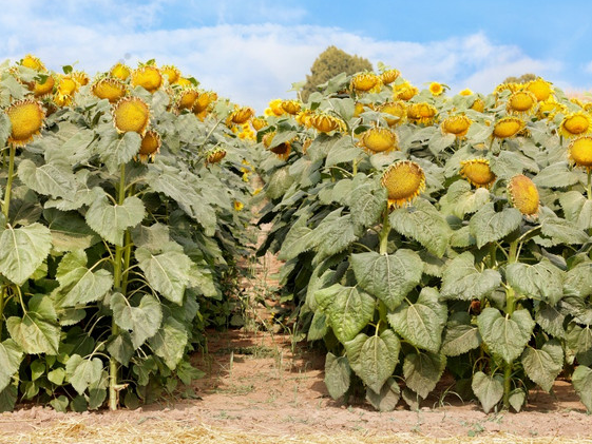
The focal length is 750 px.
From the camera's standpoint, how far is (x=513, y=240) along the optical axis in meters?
4.05

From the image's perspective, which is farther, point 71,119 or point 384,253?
point 71,119

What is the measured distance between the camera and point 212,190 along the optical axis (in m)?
4.66

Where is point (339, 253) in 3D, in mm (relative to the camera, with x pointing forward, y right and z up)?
(4189, 242, -177)

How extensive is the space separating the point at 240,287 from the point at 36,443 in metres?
4.45

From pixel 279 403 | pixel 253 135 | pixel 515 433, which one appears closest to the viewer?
pixel 515 433

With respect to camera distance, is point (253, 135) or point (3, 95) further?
point (253, 135)

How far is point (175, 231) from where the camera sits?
434 cm

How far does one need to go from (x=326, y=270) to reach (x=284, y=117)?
2.06m

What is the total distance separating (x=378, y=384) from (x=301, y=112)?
279 centimetres

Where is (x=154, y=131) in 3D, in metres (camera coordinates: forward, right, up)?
(3.88, -0.74, 0.47)

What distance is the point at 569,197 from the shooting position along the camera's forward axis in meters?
4.43

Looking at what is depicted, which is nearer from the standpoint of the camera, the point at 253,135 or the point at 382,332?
the point at 382,332

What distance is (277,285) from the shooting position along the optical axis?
833cm

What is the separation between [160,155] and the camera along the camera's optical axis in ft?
14.0

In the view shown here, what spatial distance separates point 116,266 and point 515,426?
222cm

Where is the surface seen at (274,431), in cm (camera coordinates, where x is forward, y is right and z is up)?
(369, -10, -104)

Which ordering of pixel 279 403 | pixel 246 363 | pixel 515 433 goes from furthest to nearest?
pixel 246 363 → pixel 279 403 → pixel 515 433

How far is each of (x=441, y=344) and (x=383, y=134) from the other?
1212mm

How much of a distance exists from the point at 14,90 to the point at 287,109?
268cm

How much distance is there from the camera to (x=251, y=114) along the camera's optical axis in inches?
275

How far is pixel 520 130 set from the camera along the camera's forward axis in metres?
5.14

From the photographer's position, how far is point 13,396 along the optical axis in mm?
3993
